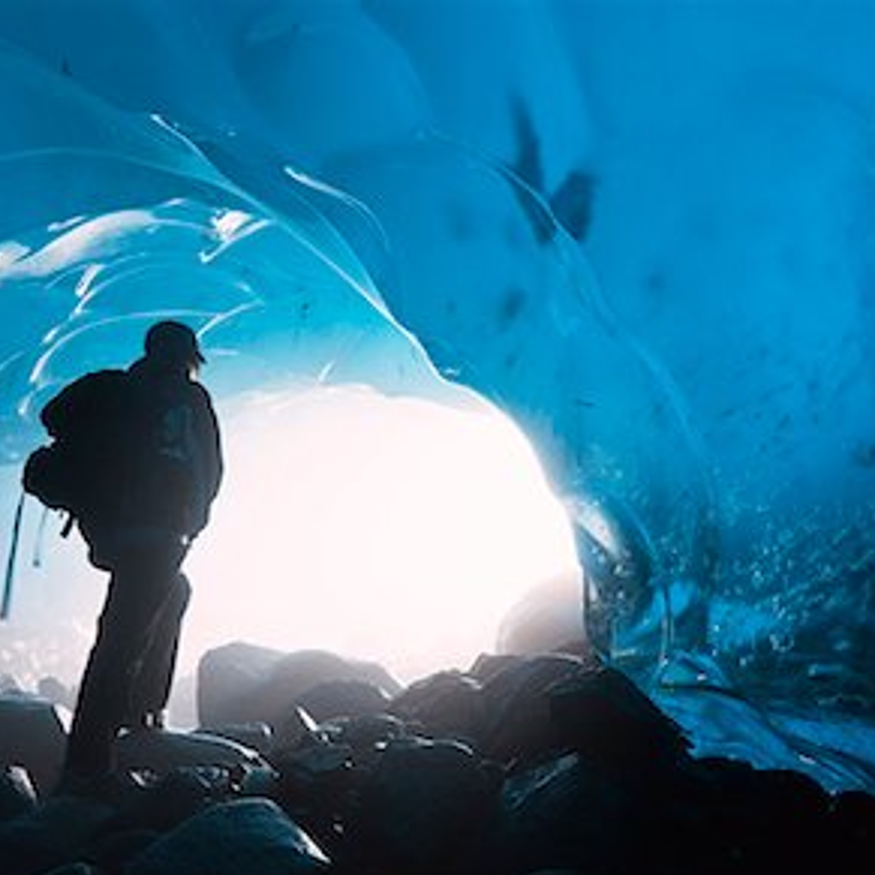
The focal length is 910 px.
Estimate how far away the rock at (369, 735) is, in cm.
388.8
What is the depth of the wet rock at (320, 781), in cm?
285.0
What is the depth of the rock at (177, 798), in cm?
284.2
